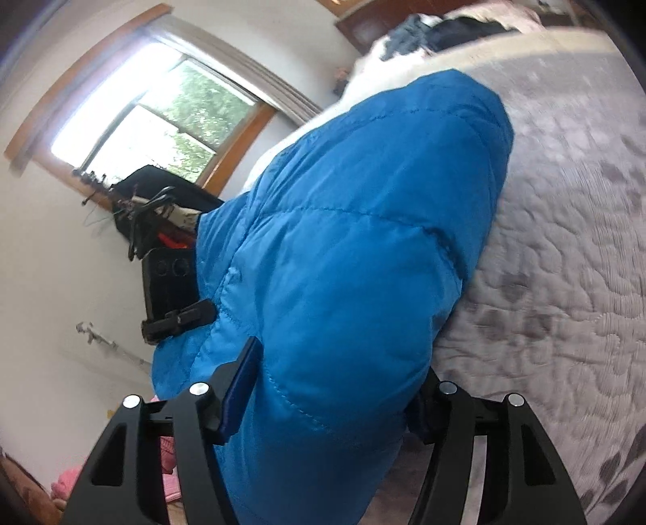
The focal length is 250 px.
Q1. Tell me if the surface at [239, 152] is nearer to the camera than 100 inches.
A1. Yes

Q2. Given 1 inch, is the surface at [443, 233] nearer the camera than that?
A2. No

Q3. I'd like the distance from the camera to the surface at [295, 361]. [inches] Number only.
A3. 3.2

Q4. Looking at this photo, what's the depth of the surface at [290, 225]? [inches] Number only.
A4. 4.4

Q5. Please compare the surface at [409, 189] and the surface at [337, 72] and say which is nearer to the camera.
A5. surface at [409, 189]

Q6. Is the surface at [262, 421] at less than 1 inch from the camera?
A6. No

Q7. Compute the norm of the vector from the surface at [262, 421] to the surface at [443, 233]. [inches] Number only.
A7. 4.1

